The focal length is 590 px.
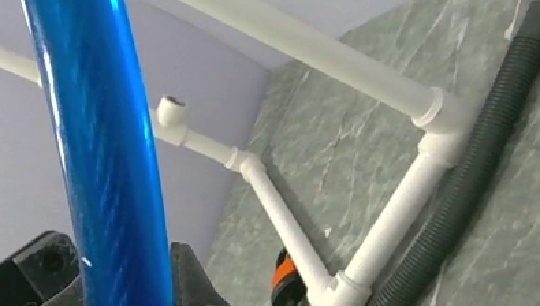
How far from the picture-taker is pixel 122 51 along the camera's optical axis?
7.8 cm

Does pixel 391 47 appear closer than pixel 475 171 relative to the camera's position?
No

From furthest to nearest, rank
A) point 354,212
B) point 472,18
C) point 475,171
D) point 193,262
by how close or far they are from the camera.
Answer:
point 354,212, point 472,18, point 475,171, point 193,262

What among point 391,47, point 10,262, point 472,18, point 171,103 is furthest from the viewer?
point 171,103

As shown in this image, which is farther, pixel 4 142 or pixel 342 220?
pixel 4 142

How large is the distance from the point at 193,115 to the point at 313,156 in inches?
11.27

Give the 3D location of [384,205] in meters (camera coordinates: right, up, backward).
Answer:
(0.103, -0.049, -0.571)

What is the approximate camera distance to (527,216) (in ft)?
1.400

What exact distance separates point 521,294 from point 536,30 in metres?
0.194

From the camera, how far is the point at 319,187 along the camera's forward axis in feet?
2.276

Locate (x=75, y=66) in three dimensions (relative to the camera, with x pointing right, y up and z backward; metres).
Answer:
(-0.026, 0.012, -0.076)

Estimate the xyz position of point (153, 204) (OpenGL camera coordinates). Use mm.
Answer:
(-17, -7, -83)

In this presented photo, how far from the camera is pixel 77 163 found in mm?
78

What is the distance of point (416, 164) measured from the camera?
1.656 feet

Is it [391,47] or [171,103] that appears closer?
[391,47]

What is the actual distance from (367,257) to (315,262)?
0.091 m

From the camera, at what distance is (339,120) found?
2.367 ft

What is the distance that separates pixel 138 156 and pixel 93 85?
0.011m

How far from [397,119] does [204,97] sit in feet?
1.408

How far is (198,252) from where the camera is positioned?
0.928 meters

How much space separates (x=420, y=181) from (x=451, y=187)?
0.034m

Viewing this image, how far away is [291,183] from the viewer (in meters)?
0.761

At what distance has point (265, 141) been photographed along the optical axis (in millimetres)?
895
